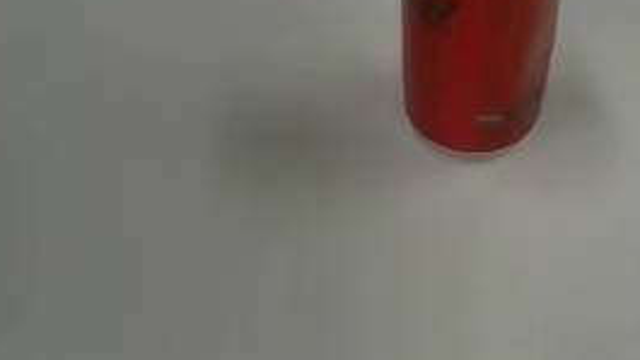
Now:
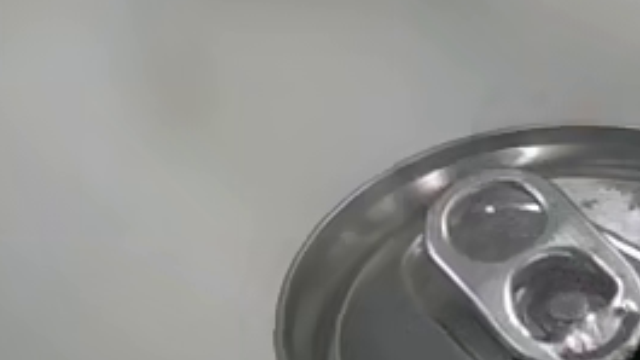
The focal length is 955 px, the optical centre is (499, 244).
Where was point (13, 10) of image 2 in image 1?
out of view
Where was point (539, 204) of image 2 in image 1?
out of view
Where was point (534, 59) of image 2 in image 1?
out of view
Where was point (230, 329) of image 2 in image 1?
out of view
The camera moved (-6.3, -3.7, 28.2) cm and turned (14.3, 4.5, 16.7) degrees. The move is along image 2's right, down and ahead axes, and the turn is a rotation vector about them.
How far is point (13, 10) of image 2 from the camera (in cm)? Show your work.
In image 1: out of view, so can't triangulate
Depth ~ 44.1 cm
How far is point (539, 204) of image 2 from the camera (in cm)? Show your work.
In image 1: out of view, so can't triangulate
Depth ~ 9.9 cm
